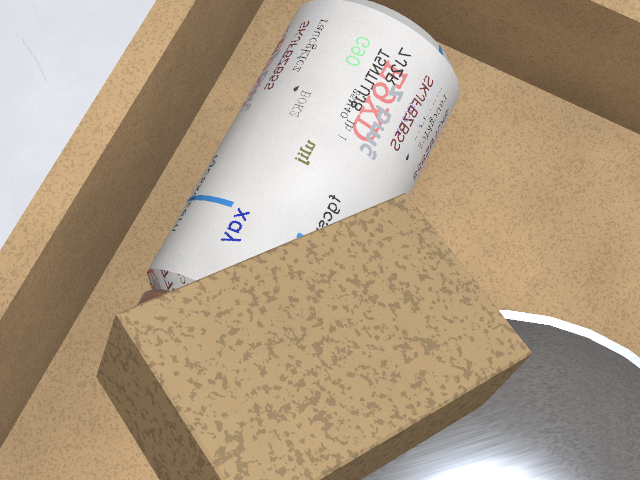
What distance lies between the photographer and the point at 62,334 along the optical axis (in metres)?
0.390

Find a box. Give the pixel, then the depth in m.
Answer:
(310, 355), 0.284 m

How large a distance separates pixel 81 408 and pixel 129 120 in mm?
112

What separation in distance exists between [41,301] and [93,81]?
11.6 centimetres

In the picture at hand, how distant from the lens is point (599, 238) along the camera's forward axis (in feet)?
1.354

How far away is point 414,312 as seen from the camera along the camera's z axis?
0.995 ft

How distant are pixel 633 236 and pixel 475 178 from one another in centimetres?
6.6

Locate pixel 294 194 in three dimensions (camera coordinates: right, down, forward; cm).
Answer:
(-0.8, -1.5, 34.2)

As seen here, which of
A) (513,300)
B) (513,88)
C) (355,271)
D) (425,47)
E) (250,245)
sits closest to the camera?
(355,271)

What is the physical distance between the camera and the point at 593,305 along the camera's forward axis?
405 mm

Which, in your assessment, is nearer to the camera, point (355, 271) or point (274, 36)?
point (355, 271)

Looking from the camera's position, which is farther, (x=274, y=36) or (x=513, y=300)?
(x=274, y=36)

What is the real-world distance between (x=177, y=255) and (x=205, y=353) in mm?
76

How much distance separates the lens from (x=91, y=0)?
0.441m

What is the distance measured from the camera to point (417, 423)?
286mm

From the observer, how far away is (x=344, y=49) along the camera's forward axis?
358 millimetres

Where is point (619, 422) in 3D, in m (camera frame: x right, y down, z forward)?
(0.106, 0.065, 0.370)

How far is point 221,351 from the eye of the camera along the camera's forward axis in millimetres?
276
